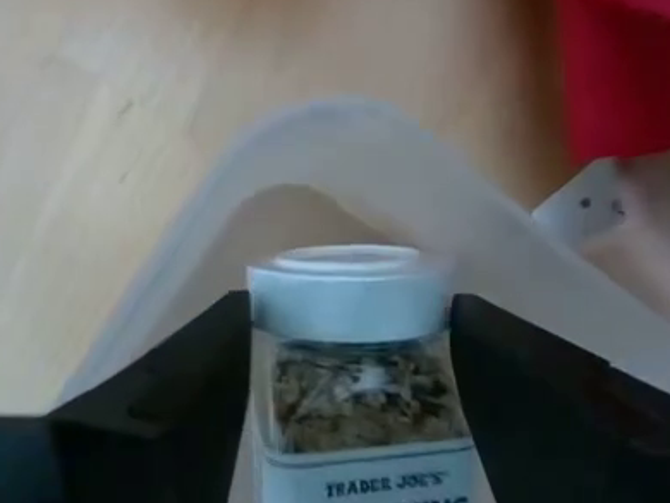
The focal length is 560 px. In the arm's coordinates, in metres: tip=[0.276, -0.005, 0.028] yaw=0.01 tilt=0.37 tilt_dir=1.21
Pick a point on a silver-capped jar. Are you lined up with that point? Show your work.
Silver-capped jar: at (354, 359)
Spot straight below the gripper: (338, 320)
Error right in the picture: about 0.000 m
Error up in the picture: about -0.004 m
Picture right, in the arm's axes = (cos(yaw), sin(yaw)) = (cos(0.01), sin(0.01)) = (1.000, 0.010)
Picture up, in the arm's axes = (-sin(yaw), cos(yaw)) = (-0.010, 1.000)
Move = error right * picture right + error up * picture up = 0.000 * (1.000, 0.010) + (-0.004) * (-0.010, 1.000) = (0.000, -0.004) m
Goal = tip + move = (0.276, -0.005) + (0.000, -0.004) = (0.276, -0.009) m
Length of the move = sqrt(0.000^2 + (-0.004)^2) = 0.004 m
Lined up (within 0.02 m)? 0.004 < 0.02, so yes
